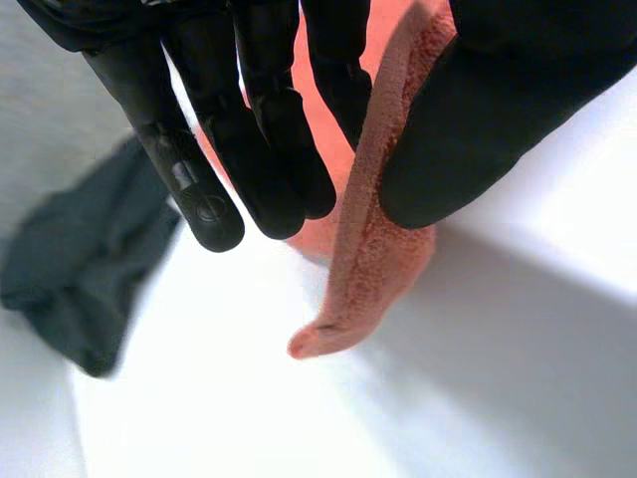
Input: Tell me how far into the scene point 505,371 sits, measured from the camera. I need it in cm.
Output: 20.2 cm, roughly.
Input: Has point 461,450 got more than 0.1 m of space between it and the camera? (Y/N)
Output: Y
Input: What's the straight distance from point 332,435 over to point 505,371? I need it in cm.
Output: Looks like 11.4 cm.
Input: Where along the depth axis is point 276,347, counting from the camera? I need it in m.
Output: Approximately 0.291 m.
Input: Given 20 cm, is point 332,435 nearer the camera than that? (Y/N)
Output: N
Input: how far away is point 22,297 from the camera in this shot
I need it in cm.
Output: The camera is 48.7 cm from point 22,297.
